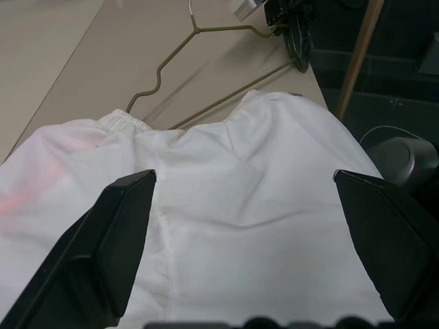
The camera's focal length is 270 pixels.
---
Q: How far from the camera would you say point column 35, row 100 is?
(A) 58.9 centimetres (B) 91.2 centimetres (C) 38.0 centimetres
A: (C)
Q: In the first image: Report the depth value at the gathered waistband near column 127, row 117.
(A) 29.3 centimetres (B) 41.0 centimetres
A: (A)
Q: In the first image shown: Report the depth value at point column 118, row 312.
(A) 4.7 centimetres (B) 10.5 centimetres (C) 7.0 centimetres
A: (C)
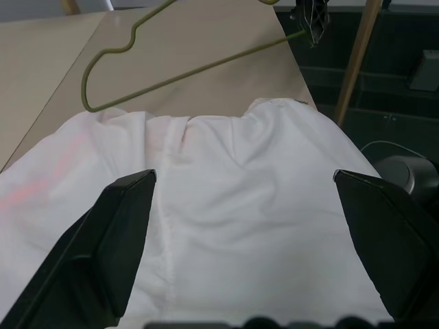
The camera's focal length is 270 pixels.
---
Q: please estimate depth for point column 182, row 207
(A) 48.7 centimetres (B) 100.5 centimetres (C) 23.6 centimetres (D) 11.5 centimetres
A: (C)
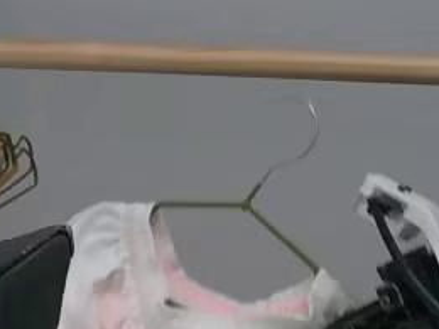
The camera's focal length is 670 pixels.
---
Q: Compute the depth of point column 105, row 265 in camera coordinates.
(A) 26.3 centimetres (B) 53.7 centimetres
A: (B)
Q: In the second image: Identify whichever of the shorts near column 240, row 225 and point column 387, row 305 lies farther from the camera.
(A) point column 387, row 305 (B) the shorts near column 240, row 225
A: (B)
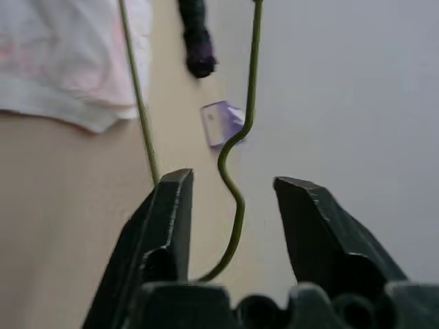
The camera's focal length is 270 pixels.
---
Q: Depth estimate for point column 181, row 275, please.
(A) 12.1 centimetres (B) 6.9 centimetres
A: (B)
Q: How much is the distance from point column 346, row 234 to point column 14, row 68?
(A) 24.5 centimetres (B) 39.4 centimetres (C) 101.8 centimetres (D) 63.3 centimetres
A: (A)
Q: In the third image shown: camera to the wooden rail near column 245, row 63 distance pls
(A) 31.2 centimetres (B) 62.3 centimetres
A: (B)
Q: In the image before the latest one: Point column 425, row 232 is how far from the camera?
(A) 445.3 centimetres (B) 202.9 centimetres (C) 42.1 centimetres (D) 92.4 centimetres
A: (C)
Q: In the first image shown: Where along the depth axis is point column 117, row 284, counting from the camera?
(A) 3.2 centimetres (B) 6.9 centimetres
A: (B)
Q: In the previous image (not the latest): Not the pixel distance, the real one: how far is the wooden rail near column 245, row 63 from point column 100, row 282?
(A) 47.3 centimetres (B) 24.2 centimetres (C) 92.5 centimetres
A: (B)
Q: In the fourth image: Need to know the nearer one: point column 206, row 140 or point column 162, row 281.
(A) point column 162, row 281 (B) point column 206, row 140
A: (A)
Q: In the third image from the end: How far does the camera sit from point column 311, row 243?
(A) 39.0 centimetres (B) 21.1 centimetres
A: (B)
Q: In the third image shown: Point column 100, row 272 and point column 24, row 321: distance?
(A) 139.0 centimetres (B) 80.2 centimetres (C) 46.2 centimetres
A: (C)
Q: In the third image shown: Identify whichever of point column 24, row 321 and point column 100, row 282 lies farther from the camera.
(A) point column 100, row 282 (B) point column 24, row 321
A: (A)
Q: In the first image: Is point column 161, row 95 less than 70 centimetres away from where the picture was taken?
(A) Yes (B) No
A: (A)
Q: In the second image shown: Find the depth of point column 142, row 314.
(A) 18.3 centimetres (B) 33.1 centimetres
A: (A)
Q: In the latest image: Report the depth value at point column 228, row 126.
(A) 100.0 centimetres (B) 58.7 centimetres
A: (B)
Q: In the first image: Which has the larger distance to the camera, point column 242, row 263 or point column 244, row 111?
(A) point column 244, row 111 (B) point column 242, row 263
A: (A)
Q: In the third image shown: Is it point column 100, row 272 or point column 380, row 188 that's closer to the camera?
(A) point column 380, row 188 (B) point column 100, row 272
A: (A)
